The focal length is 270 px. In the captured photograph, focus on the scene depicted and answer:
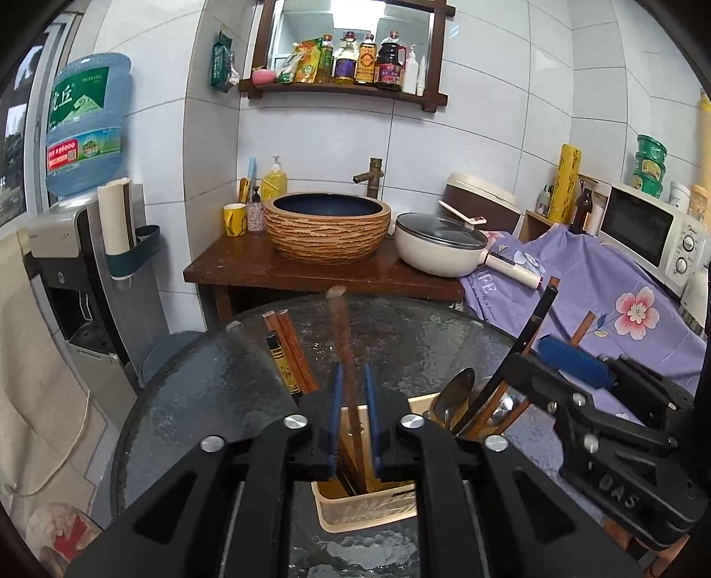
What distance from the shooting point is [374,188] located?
0.93 m

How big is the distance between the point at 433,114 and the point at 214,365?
1086 mm

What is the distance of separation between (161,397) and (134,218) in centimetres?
56.9

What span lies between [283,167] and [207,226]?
382 millimetres

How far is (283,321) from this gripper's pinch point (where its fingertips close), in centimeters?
5.2

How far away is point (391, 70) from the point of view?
2.194 feet

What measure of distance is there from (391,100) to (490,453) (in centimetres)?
110.4

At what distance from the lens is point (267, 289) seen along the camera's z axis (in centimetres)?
77.9

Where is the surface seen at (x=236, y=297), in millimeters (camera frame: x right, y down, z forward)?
(-355, -5, 762)

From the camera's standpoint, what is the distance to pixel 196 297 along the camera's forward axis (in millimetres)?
774

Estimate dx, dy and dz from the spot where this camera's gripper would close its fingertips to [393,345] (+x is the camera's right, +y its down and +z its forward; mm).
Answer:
(70, 51, 365)

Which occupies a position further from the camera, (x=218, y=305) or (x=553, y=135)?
(x=553, y=135)

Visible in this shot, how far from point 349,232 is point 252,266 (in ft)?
0.91

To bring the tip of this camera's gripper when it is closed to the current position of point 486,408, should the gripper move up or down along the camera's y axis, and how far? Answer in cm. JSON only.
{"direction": "down", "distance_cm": 4.7}

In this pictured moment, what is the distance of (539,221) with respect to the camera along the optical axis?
99.5 centimetres

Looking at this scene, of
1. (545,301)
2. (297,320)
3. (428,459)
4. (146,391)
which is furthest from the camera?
(297,320)

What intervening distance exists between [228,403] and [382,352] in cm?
27.3

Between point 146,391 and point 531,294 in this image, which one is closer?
point 146,391

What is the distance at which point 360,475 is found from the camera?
5.88 inches

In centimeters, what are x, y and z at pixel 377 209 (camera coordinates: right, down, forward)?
(7.3, -29.3, 85.4)

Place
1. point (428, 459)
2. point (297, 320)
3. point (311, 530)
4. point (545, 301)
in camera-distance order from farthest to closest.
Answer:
1. point (297, 320)
2. point (311, 530)
3. point (545, 301)
4. point (428, 459)

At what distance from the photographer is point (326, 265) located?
29.48 inches

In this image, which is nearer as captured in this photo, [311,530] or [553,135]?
[311,530]

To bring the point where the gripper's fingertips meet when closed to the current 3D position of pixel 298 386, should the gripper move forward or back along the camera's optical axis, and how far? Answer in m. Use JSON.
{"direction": "forward", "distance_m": 0.027}

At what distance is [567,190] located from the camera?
81.2 centimetres

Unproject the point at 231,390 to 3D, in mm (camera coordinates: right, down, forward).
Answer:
(-185, 136, 362)

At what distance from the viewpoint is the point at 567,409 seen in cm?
8.6
